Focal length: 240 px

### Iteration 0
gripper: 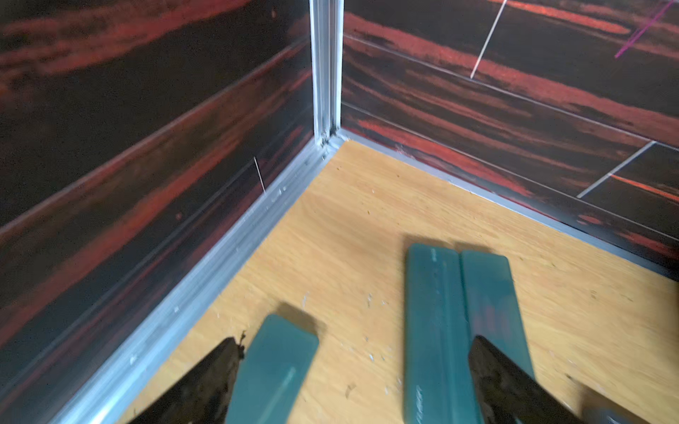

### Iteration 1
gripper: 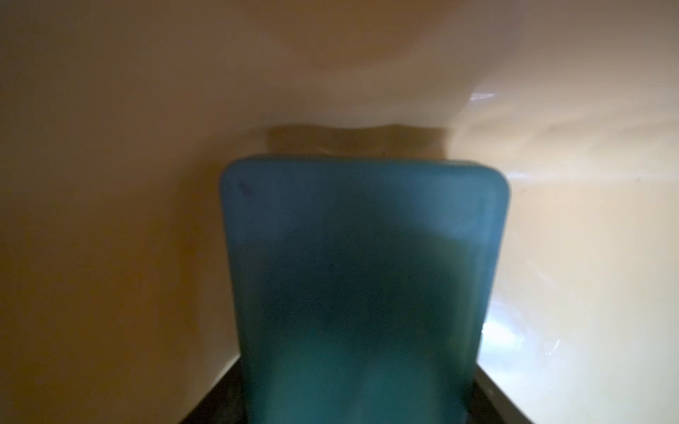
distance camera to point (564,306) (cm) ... 9.5
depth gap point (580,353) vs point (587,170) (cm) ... 2.2
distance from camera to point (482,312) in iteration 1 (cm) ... 6.1
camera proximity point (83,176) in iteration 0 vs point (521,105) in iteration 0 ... point (83,176) in iteration 0
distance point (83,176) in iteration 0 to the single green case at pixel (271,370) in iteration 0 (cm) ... 24.2
